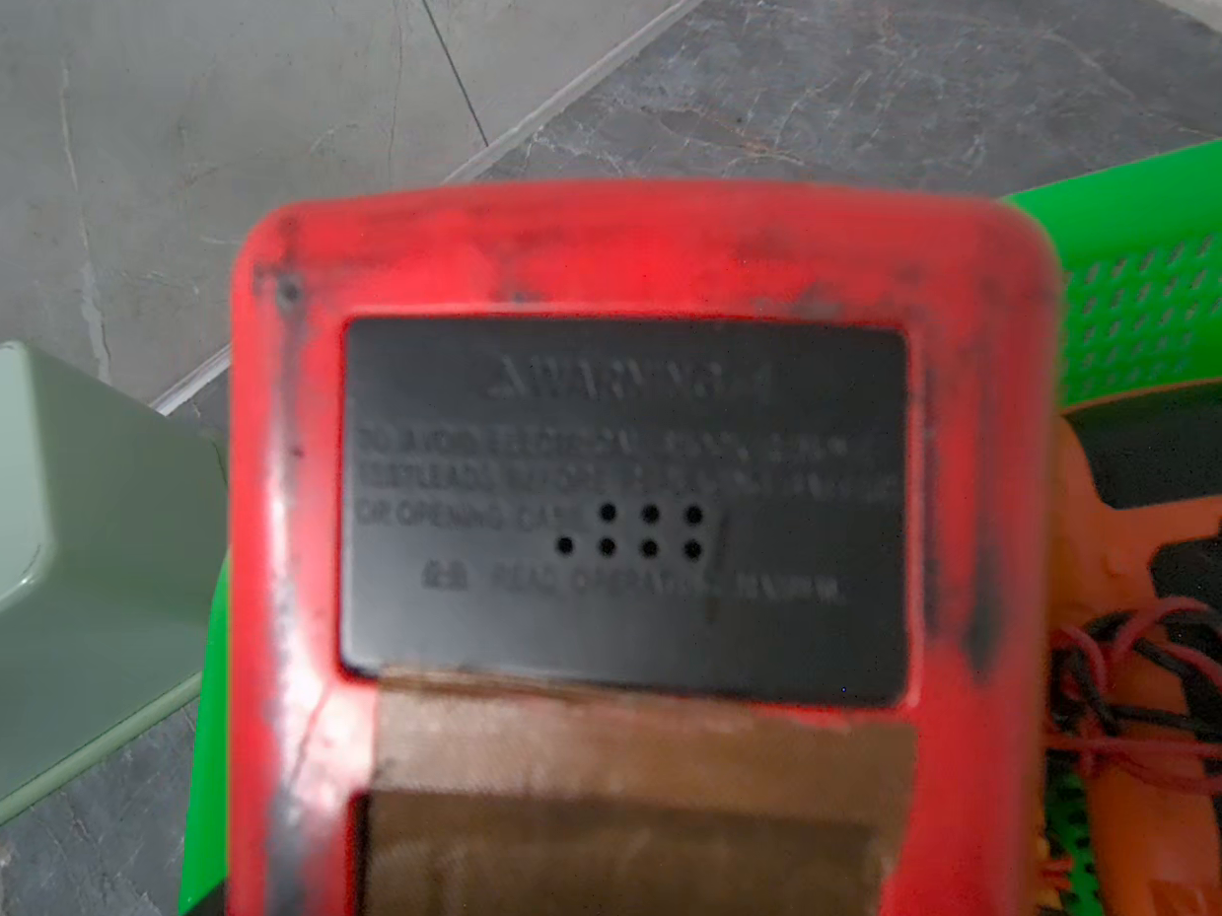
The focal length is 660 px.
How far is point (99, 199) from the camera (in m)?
0.341
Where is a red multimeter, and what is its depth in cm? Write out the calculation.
Location: (635, 485)
Endpoints: (230, 635), (1042, 641)
Apparent size = √((1042 − 230)² + (641 − 635)²) = 812 px
Real size ≈ 7.4 cm
Distance = focal length × real size ÷ apparent size = 660 × 7.4 ÷ 812 = 6.0 cm
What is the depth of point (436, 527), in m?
0.060
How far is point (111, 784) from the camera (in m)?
0.292
